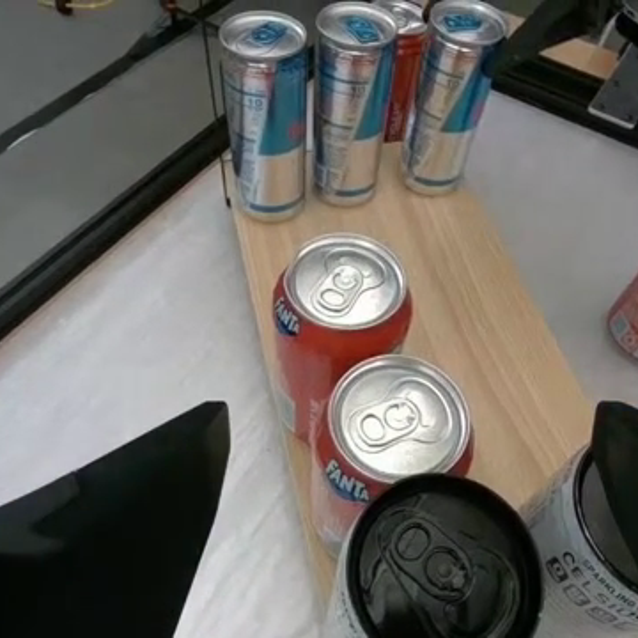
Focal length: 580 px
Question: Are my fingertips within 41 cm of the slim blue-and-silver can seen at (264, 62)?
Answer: Yes

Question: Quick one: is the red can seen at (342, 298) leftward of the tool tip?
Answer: Yes

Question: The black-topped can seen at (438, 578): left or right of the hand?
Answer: right

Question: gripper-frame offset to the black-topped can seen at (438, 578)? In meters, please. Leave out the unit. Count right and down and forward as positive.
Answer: 0.01, 0.06, 0.03

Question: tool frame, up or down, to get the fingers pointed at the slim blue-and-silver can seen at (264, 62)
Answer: up

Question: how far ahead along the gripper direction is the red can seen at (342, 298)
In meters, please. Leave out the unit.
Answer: 0.14

